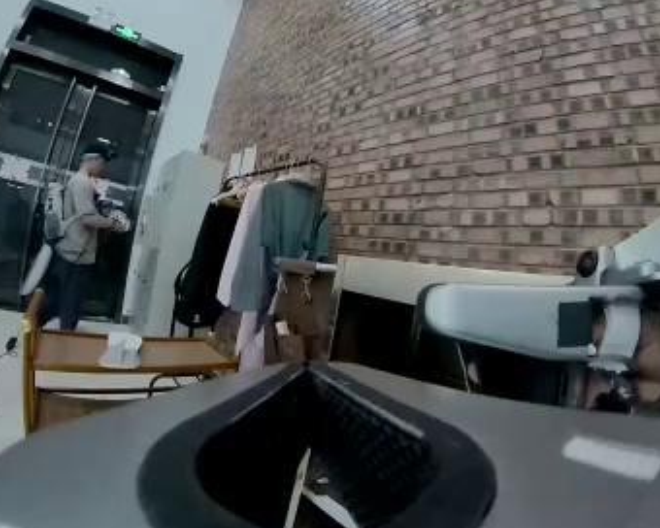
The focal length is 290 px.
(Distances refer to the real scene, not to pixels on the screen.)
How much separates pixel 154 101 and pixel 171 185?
1.462m

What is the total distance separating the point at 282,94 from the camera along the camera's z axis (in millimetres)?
1985

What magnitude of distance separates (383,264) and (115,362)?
770mm

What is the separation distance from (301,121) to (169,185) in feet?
4.636

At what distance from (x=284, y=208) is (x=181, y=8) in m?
3.727

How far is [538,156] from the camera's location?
836 mm

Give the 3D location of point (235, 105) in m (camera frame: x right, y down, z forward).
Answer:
(-0.937, -1.592, 2.588)

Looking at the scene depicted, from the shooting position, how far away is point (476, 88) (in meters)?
0.986

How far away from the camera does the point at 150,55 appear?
2572mm

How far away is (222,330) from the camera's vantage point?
2115mm

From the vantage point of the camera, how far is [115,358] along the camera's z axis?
2.337 ft

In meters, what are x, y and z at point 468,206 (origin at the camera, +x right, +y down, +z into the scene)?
(0.502, -0.196, 1.001)

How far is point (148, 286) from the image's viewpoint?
7.614 feet

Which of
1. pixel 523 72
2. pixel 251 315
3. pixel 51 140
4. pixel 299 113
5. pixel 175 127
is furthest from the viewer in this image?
pixel 175 127

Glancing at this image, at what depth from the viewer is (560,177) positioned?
2.593 ft

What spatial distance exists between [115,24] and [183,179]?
2.250 metres

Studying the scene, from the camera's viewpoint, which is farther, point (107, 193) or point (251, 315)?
point (107, 193)

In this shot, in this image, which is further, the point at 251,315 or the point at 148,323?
the point at 148,323

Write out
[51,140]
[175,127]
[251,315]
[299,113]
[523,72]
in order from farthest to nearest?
1. [175,127]
2. [51,140]
3. [299,113]
4. [251,315]
5. [523,72]

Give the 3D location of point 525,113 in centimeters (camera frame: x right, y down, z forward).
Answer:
(70.3, -50.6, 86.3)

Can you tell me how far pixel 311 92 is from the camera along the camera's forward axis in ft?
5.661

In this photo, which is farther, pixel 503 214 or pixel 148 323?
pixel 148 323

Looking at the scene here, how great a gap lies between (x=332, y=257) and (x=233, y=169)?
1484mm
